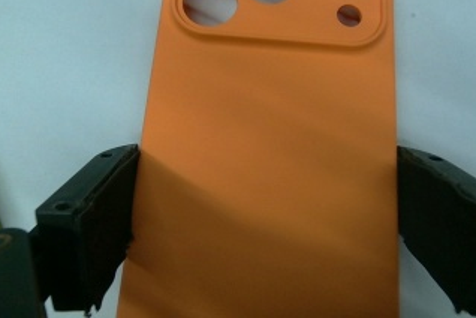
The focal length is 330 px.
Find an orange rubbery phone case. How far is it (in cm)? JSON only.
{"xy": [265, 203], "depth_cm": 7.9}
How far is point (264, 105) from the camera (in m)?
0.08
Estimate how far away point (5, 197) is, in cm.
10.7
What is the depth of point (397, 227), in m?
0.08
